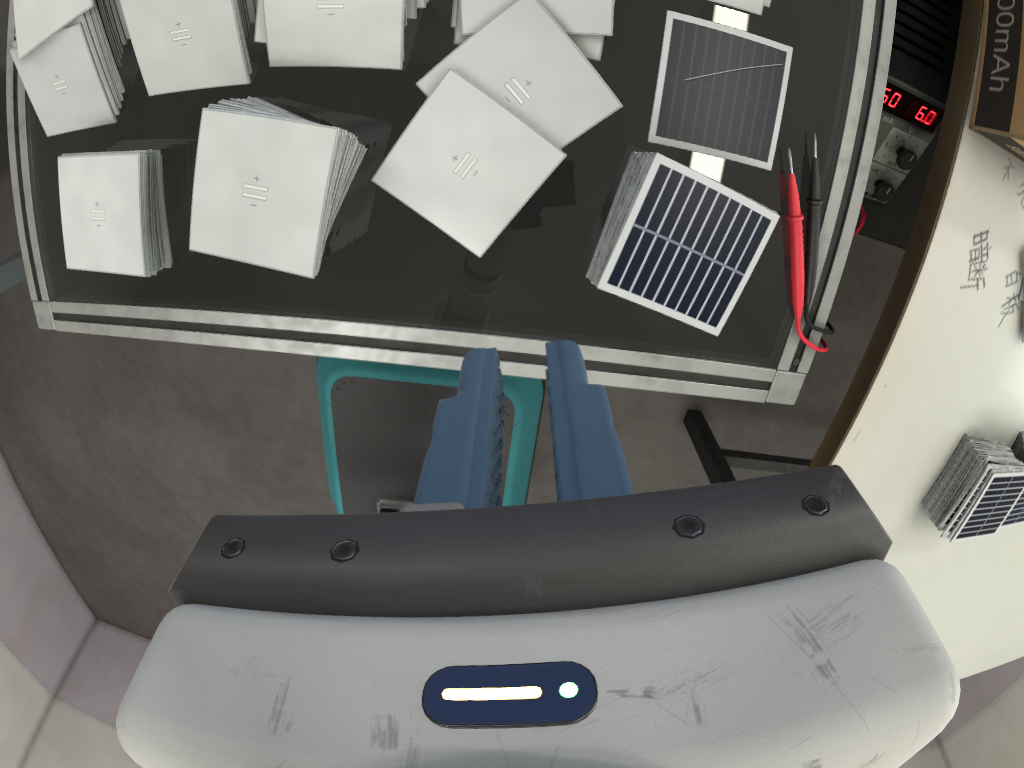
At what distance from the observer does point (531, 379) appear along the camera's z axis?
0.949m

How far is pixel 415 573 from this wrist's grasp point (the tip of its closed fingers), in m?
0.103

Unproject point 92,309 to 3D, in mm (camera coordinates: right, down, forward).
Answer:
(-335, -60, 315)

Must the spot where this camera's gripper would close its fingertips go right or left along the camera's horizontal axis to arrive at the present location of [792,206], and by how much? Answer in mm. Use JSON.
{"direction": "right", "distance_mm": 167}

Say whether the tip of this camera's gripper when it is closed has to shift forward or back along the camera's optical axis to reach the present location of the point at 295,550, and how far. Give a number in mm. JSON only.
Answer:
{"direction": "back", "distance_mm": 91}

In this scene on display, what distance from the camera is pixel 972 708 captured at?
1.593m

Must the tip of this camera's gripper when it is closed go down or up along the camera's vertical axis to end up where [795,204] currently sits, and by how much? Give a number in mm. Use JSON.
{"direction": "up", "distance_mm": 105}

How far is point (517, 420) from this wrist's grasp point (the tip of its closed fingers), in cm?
77.6

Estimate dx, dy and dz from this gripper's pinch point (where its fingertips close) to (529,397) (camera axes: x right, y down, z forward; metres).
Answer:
(0.028, 0.028, 0.781)

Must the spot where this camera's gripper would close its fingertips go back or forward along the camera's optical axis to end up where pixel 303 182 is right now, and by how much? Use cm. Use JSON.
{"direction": "forward", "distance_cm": 6.5}

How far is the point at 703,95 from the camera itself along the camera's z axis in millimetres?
247

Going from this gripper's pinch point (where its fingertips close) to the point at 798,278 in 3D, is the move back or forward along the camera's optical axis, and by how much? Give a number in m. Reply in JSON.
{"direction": "forward", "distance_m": 0.129}

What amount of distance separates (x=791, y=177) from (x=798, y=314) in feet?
0.304

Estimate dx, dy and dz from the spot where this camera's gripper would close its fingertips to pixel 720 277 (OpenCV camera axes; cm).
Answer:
(11.2, -5.6, 10.5)

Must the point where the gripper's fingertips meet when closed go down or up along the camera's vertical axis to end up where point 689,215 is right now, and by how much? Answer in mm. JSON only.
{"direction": "up", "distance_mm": 85}

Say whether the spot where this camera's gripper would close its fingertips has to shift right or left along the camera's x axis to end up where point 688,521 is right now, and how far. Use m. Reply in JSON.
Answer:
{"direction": "right", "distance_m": 0.021}

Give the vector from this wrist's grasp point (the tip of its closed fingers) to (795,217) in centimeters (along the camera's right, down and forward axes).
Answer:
(16.9, -9.8, 10.8)

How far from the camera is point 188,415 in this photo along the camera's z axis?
1278 millimetres
